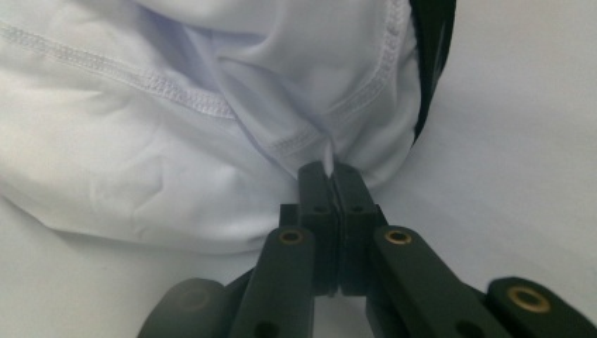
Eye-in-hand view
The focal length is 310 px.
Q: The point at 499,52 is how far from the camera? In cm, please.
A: Roughly 16.9 centimeters from the viewpoint.
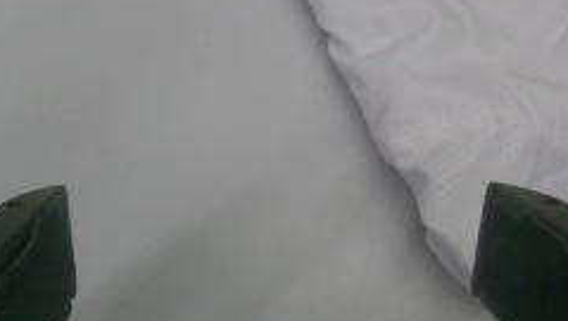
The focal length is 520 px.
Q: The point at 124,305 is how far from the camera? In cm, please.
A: Roughly 13.0 centimeters from the viewpoint.
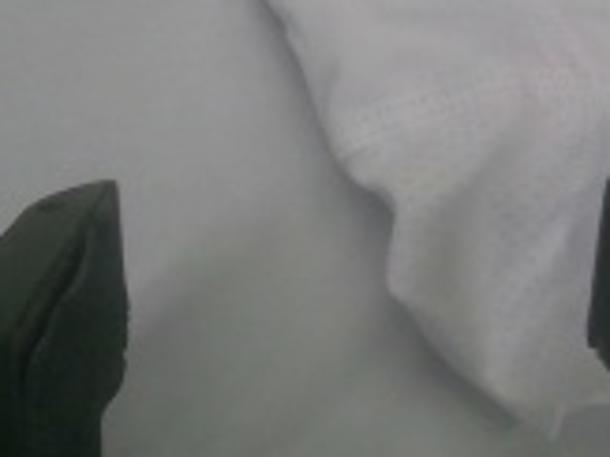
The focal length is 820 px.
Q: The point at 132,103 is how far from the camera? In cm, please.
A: Roughly 14.1 centimeters from the viewpoint.
